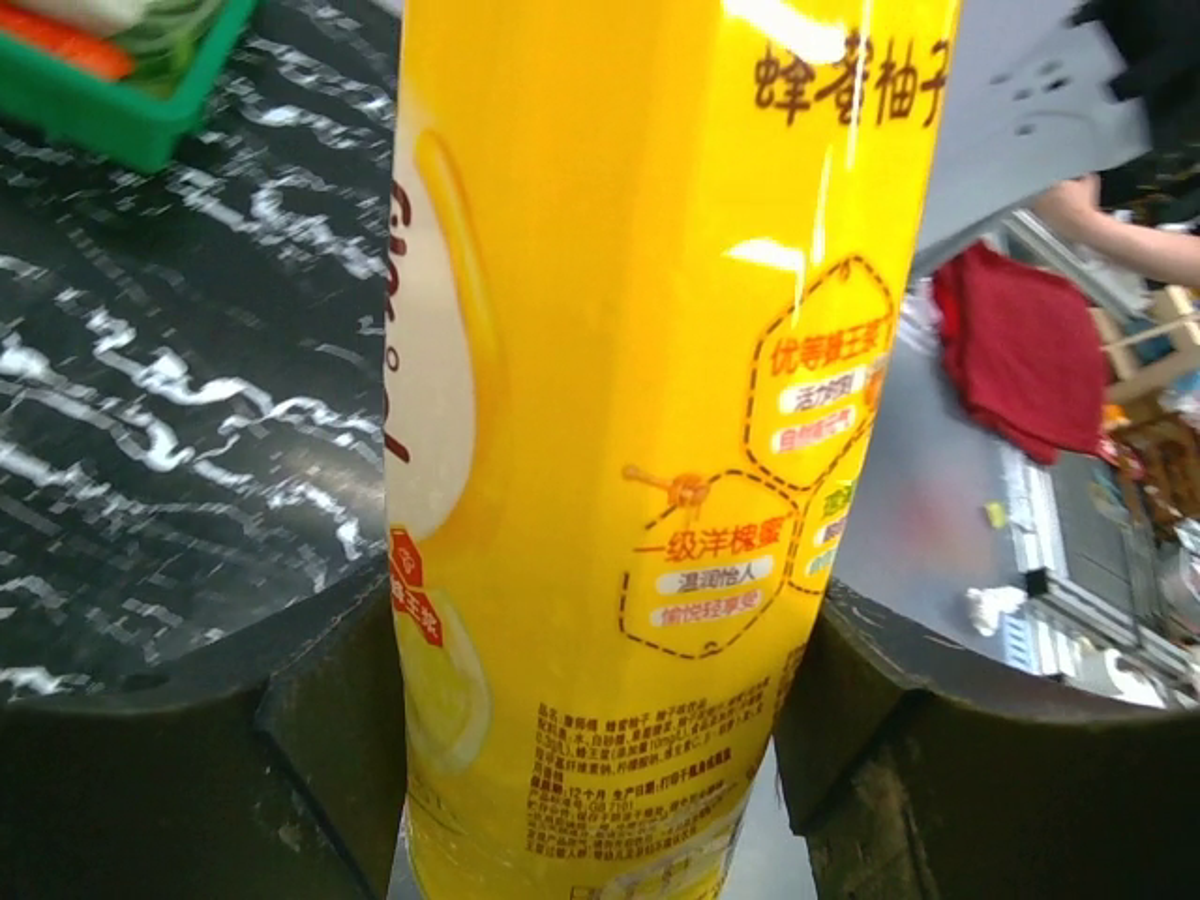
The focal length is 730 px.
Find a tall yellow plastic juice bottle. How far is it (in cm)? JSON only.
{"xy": [657, 201], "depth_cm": 6.1}
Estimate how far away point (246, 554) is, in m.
0.37
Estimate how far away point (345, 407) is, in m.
0.43
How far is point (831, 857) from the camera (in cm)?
10.2
